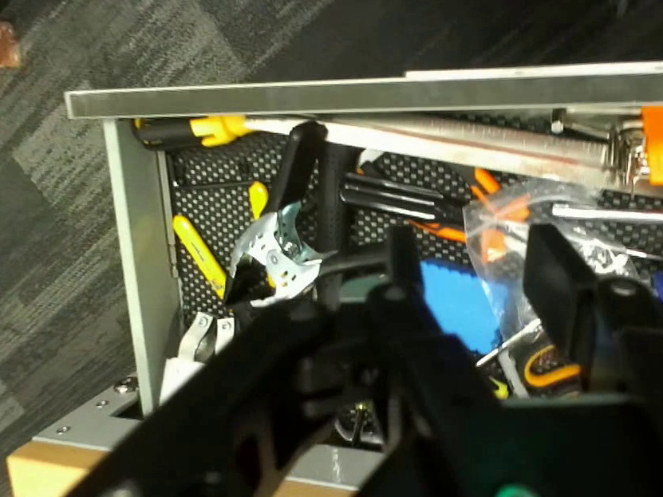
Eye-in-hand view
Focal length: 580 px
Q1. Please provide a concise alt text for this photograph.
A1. An open metal drawer holding assorted hand tools is seen from above, with a dark gripper in the foreground.

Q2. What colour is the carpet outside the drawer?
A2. The carpet is in shades of grey.

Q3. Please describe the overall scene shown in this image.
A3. The image looks down into an open metal drawer containing assorted tools and a clear plastic bag on a dark, textured liner. A dark, blurry gripper covers much of the lower part of the view. Patterned carpet is visible outside the drawer.

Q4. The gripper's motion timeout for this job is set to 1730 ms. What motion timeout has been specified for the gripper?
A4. 1730 ms

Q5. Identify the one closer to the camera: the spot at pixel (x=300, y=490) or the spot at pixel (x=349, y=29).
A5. The spot at pixel (x=300, y=490) is closest.

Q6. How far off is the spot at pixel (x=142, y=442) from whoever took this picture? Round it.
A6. Roughly 9 centimetres.

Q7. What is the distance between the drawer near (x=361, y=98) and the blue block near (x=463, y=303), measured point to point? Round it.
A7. About 14 centimetres, straight-line.

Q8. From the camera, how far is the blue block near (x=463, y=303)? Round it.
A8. Depth: 35 centimetres.

